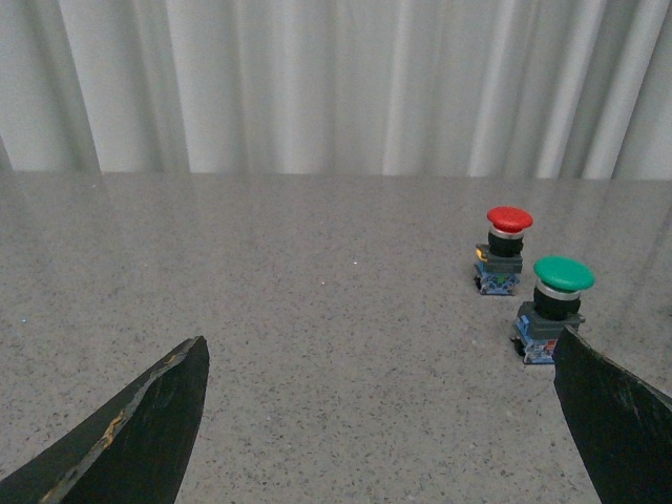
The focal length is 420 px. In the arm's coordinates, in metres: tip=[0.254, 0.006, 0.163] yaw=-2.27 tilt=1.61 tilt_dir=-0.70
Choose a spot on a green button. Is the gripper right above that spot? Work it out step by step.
Green button: at (563, 273)
Going straight down, the gripper lands: below the picture
Gap right in the picture ≈ 0.146 m
Gap up in the picture ≈ 0.162 m
Picture right, in the arm's axes = (cos(yaw), sin(yaw)) = (cos(-2.27), sin(-2.27)) = (-0.644, -0.765)
Picture up, in the arm's axes = (-sin(yaw), cos(yaw)) = (0.765, -0.644)
Move = gap right × picture right + gap up × picture up = 0.146 × (-0.644, -0.765) + 0.162 × (0.765, -0.644) = (0.030, -0.216) m
New position = tip + move = (0.254, 0.006) + (0.030, -0.216) = (0.284, -0.210) m
Distance to move = √(0.030² + (-0.216)²) = 0.218 m
Lined up (within 0.02 m)? 0.218 ≥ 0.02, so no
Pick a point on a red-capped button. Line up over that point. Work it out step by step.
Red-capped button: at (509, 219)
Going straight down, the gripper lands: below the picture
Gap right in the picture ≈ 0.141 m
Gap up in the picture ≈ 0.248 m
Picture right, in the arm's axes = (cos(yaw), sin(yaw)) = (cos(-2.27), sin(-2.27)) = (-0.644, -0.765)
Picture up, in the arm's axes = (-sin(yaw), cos(yaw)) = (0.765, -0.644)
Move = gap right × picture right + gap up × picture up = 0.141 × (-0.644, -0.765) + 0.248 × (0.765, -0.644) = (0.099, -0.268) m
New position = tip + move = (0.254, 0.006) + (0.099, -0.268) = (0.353, -0.262) m
Distance to move = √(0.099² + (-0.268)²) = 0.286 m
Lined up to begin with (within 0.02 m)? 0.286 ≥ 0.02, so no
